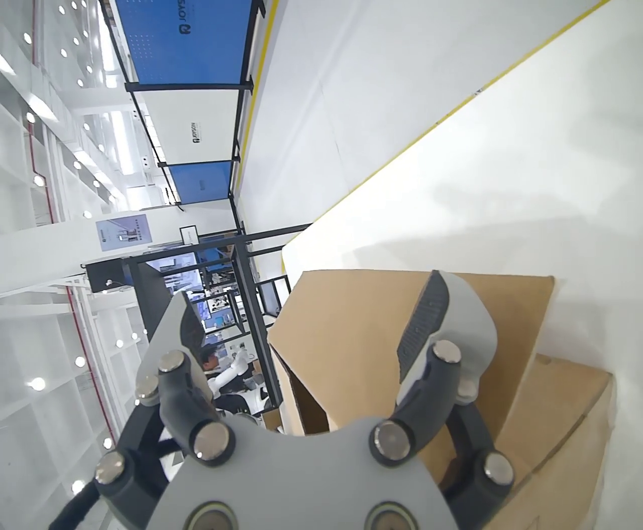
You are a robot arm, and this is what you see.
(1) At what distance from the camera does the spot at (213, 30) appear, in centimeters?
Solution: Close to 175.9 centimeters.
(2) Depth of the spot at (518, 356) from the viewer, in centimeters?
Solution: I'd say 9.7 centimeters.
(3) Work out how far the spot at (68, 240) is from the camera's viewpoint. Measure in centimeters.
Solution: The depth is 293.1 centimeters.
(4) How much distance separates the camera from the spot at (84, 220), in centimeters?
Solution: Its depth is about 298.7 centimeters.
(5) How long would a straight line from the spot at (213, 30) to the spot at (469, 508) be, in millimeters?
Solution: Roughly 2708 millimeters.
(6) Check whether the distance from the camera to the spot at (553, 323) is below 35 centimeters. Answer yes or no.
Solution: Yes.
